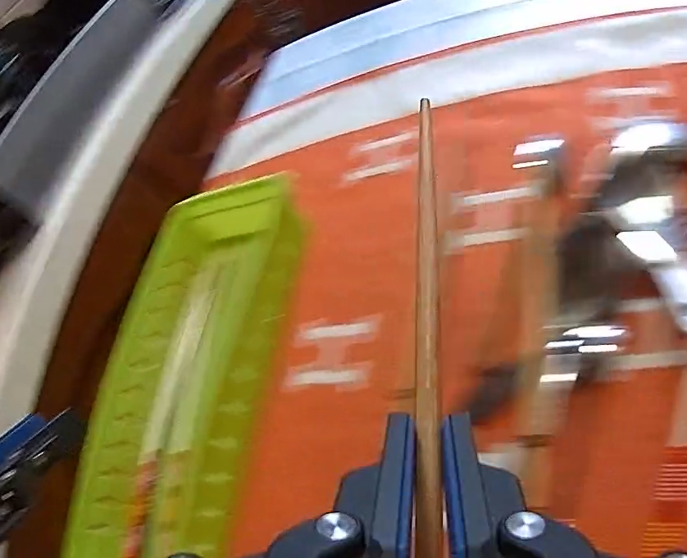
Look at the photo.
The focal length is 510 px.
Input: distance the spot at pixel (26, 459) and the spot at pixel (566, 58)
I need it in cm. Tell me briefly.
Output: About 40.4 cm, straight-line.
Input: distance the spot at pixel (633, 329) and the spot at pixel (387, 30)
I need it in cm. Tell me briefly.
Output: About 38.5 cm, straight-line.
Input: distance the spot at pixel (111, 27) and the spot at pixel (261, 415)
I need it in cm. Tell me briefly.
Output: About 51.9 cm, straight-line.
Input: distance from camera to the spot at pixel (261, 415)? I need it in cm. Tell me briefly.
Output: Its depth is about 29.1 cm.
Input: whether the spot at pixel (387, 30) is farther from the viewer than the spot at pixel (347, 165)
Output: yes
Input: How far is the spot at pixel (111, 27) from where the picture was taken? I need it in cm. Tell me briefly.
Output: Estimated at 52.4 cm.
Input: Estimate the distance from the camera to the spot at pixel (26, 459). I need it in cm. Tell me briefly.
Output: I'd say 19.4 cm.
